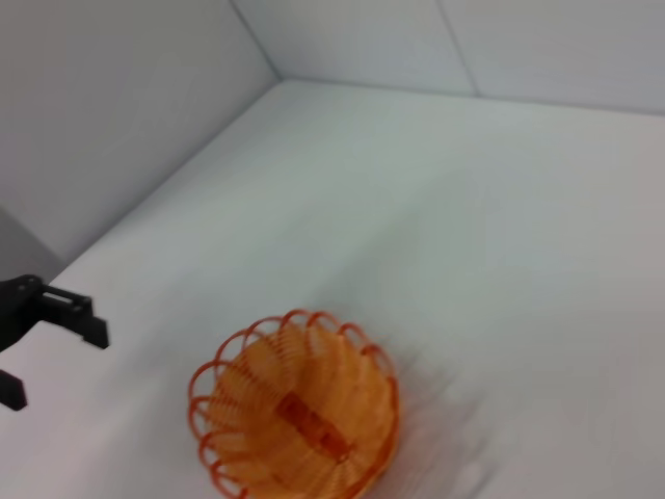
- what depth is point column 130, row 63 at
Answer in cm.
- 79.0 centimetres.
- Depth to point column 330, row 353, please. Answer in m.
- 0.430 metres.
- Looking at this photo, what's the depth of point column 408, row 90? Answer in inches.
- 26.9 inches.
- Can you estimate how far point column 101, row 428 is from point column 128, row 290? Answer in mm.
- 189 millimetres.
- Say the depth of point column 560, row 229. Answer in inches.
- 17.0 inches.
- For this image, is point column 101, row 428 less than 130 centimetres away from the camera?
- Yep.
